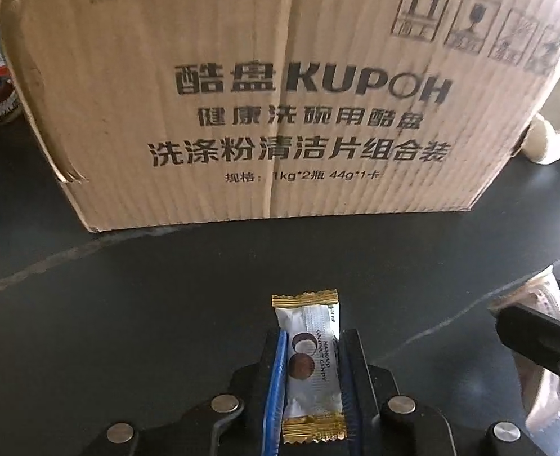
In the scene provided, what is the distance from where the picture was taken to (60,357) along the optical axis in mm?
136

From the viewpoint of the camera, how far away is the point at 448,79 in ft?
0.381

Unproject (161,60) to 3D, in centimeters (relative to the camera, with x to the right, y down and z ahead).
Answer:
(-4.0, -5.6, 10.2)

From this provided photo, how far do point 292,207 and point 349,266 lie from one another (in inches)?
1.65

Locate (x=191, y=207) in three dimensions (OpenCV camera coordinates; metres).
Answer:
(-0.044, -0.010, 0.165)

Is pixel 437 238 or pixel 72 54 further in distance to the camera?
pixel 437 238

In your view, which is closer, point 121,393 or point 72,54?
point 72,54

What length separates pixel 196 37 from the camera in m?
0.097

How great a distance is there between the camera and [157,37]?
9.5 centimetres

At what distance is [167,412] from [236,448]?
80 millimetres

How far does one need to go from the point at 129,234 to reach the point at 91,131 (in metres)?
0.073

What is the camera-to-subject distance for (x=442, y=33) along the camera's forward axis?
100 millimetres

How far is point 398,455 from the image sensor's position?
6.1 cm

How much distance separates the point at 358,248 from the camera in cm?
18.2

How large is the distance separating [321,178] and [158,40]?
9.4 centimetres

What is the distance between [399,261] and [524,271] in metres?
0.091

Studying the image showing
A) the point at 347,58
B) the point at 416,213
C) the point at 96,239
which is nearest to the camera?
the point at 347,58

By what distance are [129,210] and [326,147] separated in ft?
0.321

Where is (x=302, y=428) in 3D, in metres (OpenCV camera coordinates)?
(0.007, 0.069, 0.106)

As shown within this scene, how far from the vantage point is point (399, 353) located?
0.487ft

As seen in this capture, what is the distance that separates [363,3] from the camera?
3.61 inches

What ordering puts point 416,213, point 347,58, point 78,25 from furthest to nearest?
1. point 416,213
2. point 347,58
3. point 78,25

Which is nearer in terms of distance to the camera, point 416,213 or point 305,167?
point 305,167
